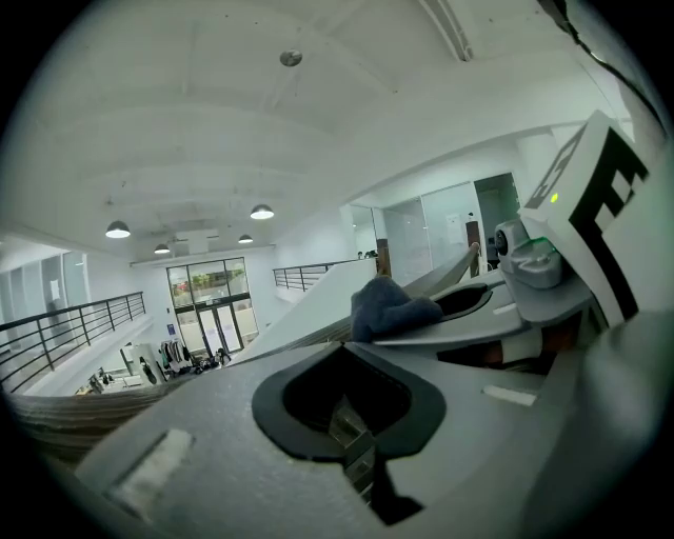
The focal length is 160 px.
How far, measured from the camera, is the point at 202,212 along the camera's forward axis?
12.783ft

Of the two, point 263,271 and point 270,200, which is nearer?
point 270,200

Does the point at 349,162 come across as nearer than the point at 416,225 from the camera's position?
Yes

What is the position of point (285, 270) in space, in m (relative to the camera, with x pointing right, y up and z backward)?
(-2.083, -0.113, -5.924)

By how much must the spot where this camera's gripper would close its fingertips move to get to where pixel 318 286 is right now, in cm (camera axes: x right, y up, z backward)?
(-26.0, -17.6, -171.1)

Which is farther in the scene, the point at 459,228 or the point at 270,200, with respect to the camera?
the point at 270,200

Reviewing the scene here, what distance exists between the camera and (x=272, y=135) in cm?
233.5

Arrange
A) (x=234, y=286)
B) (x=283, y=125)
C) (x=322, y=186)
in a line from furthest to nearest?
(x=234, y=286) → (x=322, y=186) → (x=283, y=125)

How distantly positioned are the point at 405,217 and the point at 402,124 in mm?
2515

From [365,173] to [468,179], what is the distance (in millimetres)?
2299

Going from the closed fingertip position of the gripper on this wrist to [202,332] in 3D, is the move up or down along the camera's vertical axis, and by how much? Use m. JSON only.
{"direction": "down", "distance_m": 2.726}

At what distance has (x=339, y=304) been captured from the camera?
197.5cm

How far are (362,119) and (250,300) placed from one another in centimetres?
766.9

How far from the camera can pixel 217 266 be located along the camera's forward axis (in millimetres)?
5911

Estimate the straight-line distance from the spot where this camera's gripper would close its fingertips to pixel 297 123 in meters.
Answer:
3.43

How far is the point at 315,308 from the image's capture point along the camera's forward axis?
1766mm

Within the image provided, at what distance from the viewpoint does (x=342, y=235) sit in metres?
3.47

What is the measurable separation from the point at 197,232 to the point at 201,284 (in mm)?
2700

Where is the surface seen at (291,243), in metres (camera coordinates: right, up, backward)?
(-1.748, 0.833, -5.504)

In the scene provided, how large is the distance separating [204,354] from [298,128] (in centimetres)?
863.9

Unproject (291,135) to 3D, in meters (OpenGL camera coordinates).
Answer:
(-0.933, 2.505, -2.451)

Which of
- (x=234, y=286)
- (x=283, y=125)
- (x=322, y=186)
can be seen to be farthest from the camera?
(x=234, y=286)

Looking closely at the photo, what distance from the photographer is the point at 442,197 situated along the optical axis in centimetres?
312.1

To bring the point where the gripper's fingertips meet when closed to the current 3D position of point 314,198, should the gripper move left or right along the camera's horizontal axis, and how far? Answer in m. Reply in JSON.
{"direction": "left", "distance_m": 0.623}

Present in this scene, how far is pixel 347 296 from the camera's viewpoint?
2057 mm

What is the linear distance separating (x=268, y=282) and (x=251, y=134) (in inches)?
243.55

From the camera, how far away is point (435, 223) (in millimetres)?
3404
